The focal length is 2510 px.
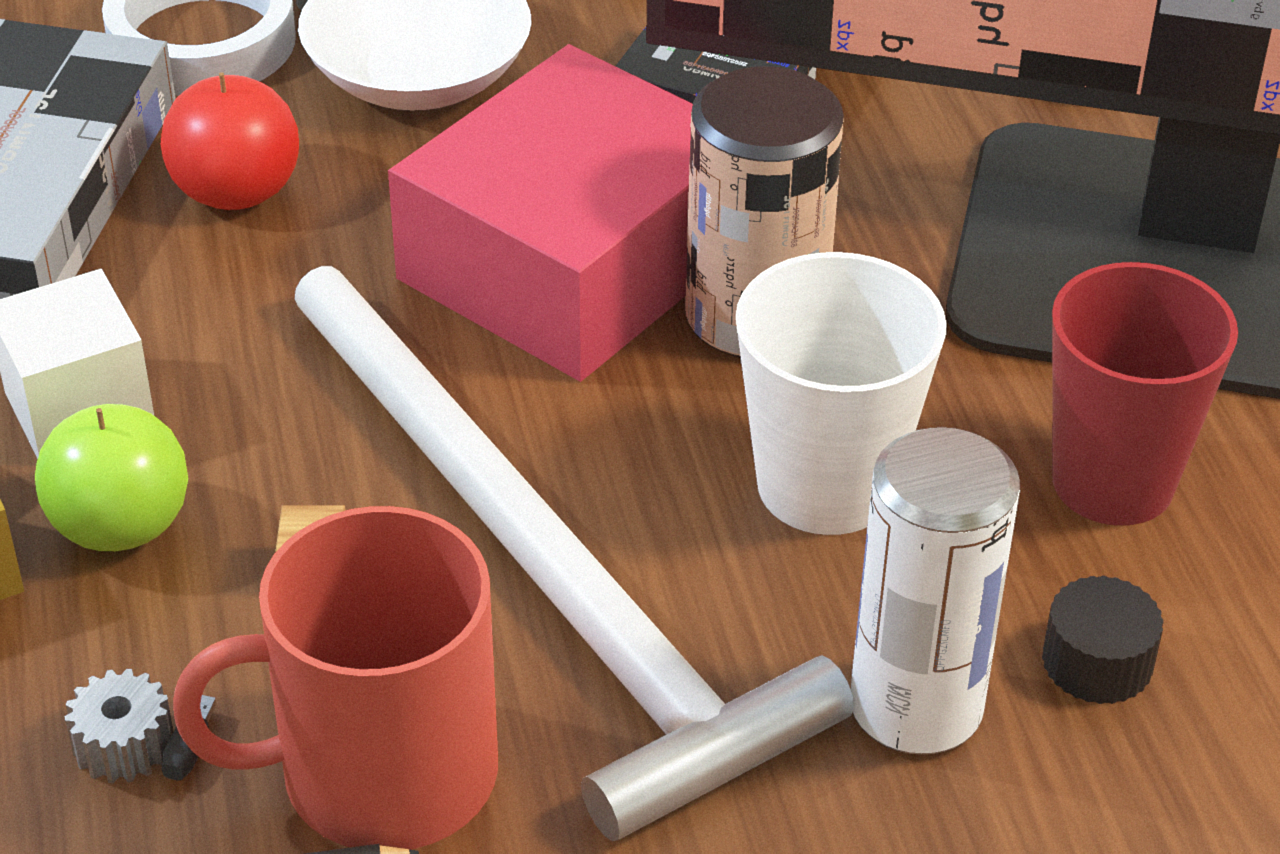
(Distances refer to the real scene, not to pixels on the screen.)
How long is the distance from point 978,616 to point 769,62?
0.428m

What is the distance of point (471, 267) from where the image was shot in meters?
1.144

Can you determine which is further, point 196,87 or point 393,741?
point 196,87

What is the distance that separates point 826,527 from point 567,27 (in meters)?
0.391

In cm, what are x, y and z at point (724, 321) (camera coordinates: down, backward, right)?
(-4.8, -113.5, 3.8)

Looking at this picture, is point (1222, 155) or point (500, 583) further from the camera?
point (1222, 155)

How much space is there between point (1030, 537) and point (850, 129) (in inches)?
11.48

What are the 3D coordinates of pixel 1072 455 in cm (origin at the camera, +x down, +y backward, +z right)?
(1.2, -105.9, 18.2)

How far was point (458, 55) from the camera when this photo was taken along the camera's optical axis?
51.69 inches

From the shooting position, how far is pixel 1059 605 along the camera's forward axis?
100.7cm

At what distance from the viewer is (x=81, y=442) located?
102.7cm

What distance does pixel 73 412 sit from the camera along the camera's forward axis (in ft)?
3.563

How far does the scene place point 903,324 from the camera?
1059 millimetres

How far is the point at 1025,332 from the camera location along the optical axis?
45.32 inches

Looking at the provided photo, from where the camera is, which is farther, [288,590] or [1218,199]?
[1218,199]

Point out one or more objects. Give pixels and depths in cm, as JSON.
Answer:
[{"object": "mug", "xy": [369, 725], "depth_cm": 89.8}]

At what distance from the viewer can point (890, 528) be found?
0.907 meters

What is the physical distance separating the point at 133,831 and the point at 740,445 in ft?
1.044
